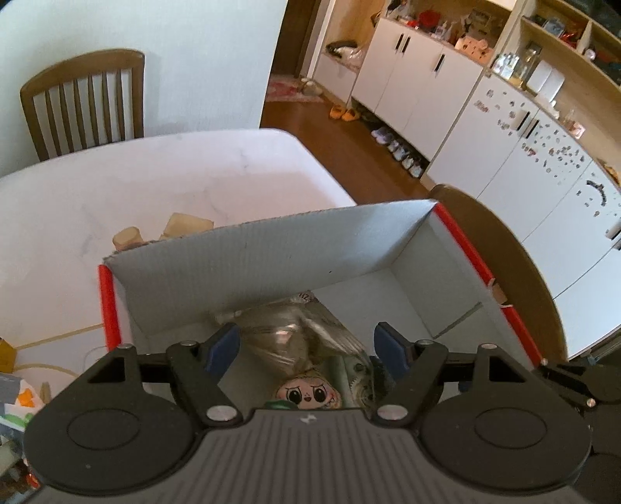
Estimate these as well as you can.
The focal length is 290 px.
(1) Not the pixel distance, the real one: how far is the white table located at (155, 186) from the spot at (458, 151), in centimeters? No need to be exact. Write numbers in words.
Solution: One hundred eighty-one centimetres
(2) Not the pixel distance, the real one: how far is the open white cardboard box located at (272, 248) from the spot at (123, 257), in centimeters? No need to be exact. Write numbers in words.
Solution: Ten centimetres
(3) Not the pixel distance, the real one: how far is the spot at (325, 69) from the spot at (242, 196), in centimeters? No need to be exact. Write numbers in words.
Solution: Two hundred sixty-eight centimetres
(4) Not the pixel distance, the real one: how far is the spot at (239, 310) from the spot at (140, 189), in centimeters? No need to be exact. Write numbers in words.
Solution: Twenty-one centimetres
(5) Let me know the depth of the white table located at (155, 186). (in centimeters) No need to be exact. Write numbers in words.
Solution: Thirty-two centimetres
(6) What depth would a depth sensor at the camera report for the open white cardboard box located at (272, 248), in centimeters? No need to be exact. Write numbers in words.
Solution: Twenty-one centimetres
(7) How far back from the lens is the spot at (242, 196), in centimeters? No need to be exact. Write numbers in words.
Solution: Thirty-five centimetres
